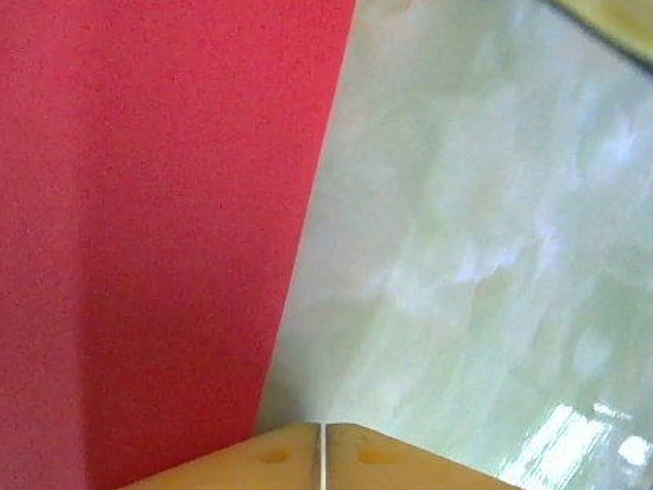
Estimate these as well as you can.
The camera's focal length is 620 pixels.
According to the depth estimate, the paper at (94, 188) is 0.06 metres from the camera.
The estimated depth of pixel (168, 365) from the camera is 0.07 metres.
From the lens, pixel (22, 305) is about 0.06 metres away.
